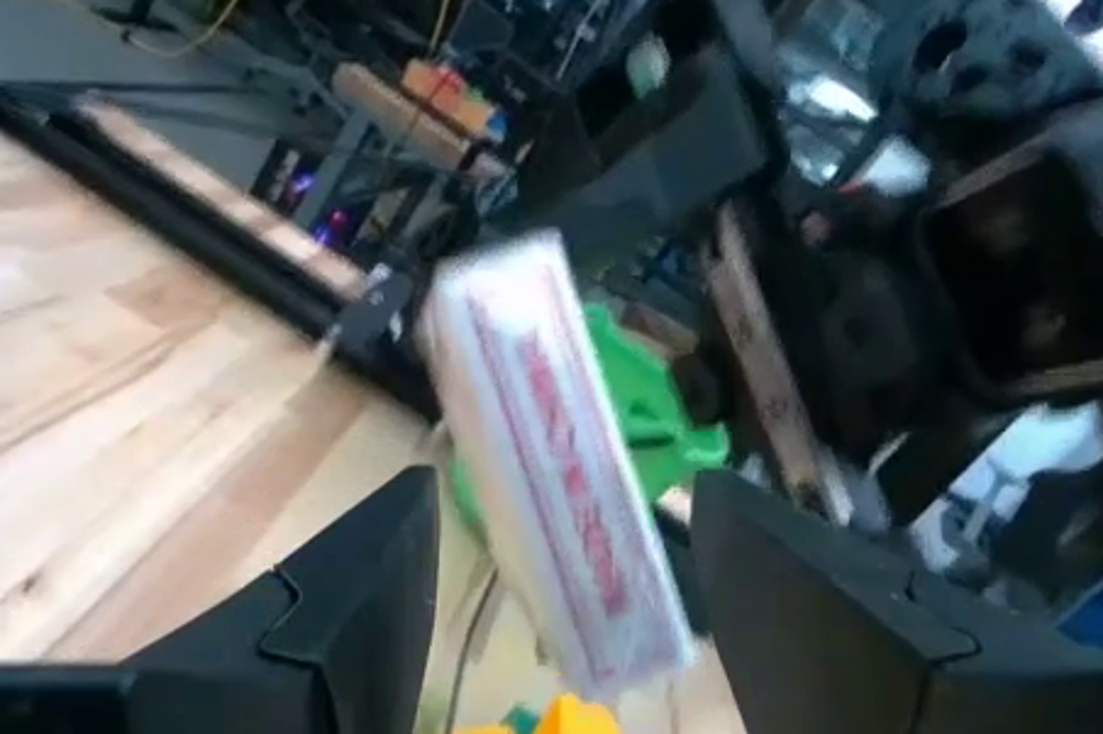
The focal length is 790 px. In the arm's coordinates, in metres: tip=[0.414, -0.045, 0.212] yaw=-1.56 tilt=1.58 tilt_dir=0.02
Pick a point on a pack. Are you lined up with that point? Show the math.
Pack: at (552, 484)
Going straight down, the gripper lands at: (549, 543)
Gap right in the picture ≈ -0.003 m
Gap up in the picture ≈ 0.006 m
Picture right, in the arm's axes = (cos(yaw), sin(yaw)) = (cos(-1.56), sin(-1.56)) = (0.011, -1.000)
Picture up, in the arm's axes = (-sin(yaw), cos(yaw)) = (1.000, 0.011)
Move = gap right * picture right + gap up * picture up = -0.003 * (0.011, -1.000) + 0.006 * (1.000, 0.011) = (0.006, 0.003) m
Goal = tip + move = (0.414, -0.045) + (0.006, 0.003) = (0.420, -0.042) m
Distance to move = sqrt(0.006^2 + 0.003^2) = 0.007 m
Lined up (within 0.02 m)? 0.007 < 0.02, so yes
